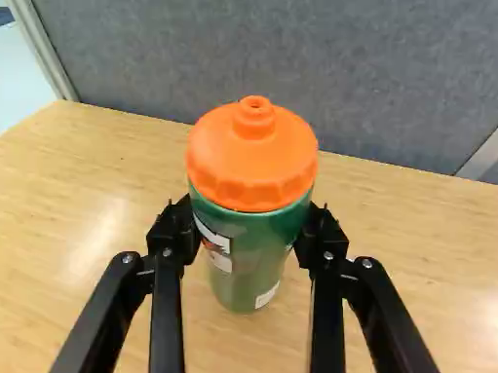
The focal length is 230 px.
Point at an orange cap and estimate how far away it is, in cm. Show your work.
Location: (251, 153)
Opposite edges: (186, 153), (316, 153)
Apparent span = 316 − 186 = 130 px
Physical span ≈ 6.5 cm
Distance = focal length × physical span / apparent span = 230 × 6.5 / 130 = 11.5 cm
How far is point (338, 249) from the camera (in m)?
0.127
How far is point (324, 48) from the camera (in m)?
0.353
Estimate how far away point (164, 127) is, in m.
0.485
